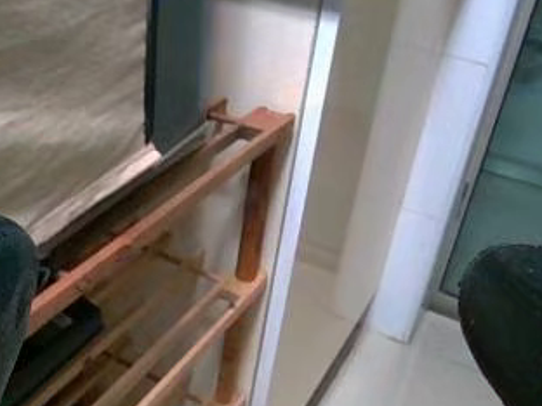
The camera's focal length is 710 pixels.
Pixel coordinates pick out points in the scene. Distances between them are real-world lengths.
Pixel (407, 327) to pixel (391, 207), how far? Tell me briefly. 11.0 inches
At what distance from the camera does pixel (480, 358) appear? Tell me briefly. The depth is 4.0 inches.
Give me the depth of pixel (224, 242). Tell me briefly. Pixel (224, 242) sits about 27.3 inches away.
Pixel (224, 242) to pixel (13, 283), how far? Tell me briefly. About 24.0 inches, straight-line.
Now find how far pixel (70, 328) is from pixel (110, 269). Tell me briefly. roughly 6.6 inches
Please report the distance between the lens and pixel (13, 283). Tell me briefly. I'd say 3.4 inches.
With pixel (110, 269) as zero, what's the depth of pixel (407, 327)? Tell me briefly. It's 33.1 inches farther away.
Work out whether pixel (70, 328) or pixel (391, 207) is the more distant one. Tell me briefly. Pixel (391, 207) is the more distant one.
